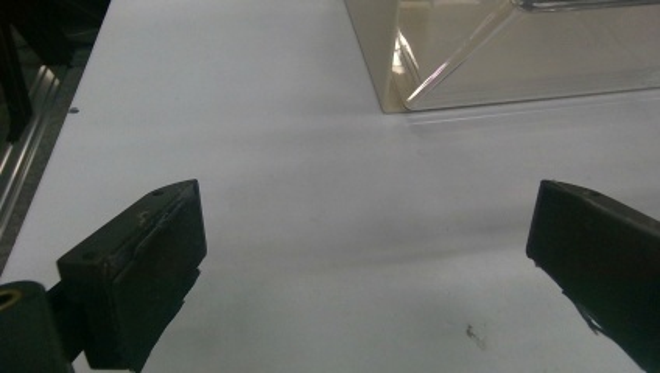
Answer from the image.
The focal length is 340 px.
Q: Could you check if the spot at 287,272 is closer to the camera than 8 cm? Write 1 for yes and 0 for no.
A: 0
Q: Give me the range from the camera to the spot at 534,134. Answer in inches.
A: Its depth is about 6.3 in.
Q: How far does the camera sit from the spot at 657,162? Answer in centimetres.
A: The depth is 15.3 cm.
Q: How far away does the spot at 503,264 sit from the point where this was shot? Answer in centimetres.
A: The camera is 12.4 cm from the spot at 503,264.
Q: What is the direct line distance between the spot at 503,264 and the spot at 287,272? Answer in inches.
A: Looks like 3.1 in.
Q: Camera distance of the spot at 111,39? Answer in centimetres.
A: The depth is 19.2 cm.
